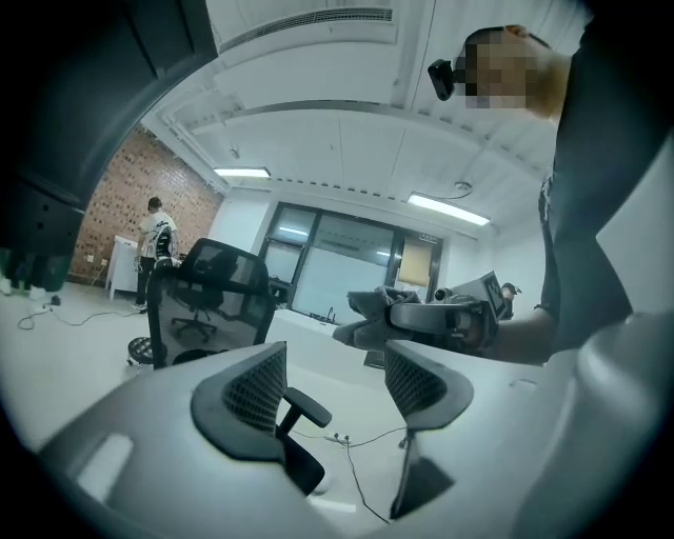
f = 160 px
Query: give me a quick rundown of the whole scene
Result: It's a fisheye view of a bright white room with strip lights on the ceiling, dark-framed windows and a brick wall on the left. A person in dark clothing with a device strapped to their head stands close on the right, holding some hand-held equipment, and other people are in the background. A black mesh-back office chair stands in the middle, with cables lying on the pale floor.
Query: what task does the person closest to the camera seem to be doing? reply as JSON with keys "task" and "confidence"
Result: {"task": "operating a hand-held gripper device that appears to be holding a grey item", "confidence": "medium"}
Query: Estimate the camera's range to the spot near (369,306). (Unit: meters)
Result: 0.16
Query: how far away is the spot near (306,405) from the camera in this shot
(Unit: meters)
Result: 0.49
Query: Could you tell me how far apart the spot near (306,405) and the spot near (369,306) really are, in meters?
Result: 0.62
Query: How far into the scene is the surface at (221,147), counting from the camera, in meters?
Result: 2.13
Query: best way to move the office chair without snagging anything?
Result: Push it by the backrest, clear of the floor cables.
